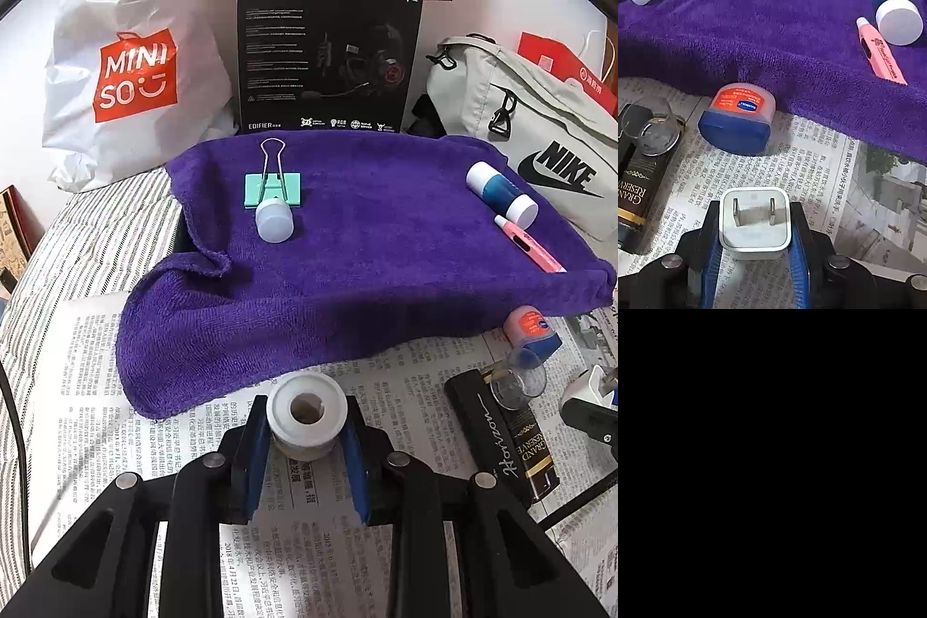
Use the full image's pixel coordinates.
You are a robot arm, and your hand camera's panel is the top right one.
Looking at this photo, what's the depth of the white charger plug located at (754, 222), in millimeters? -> 99 mm.
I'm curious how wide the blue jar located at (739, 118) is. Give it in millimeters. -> 34 mm.
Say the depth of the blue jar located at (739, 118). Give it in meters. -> 0.132 m.
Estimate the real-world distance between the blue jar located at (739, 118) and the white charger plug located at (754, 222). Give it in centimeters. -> 5.3 cm.
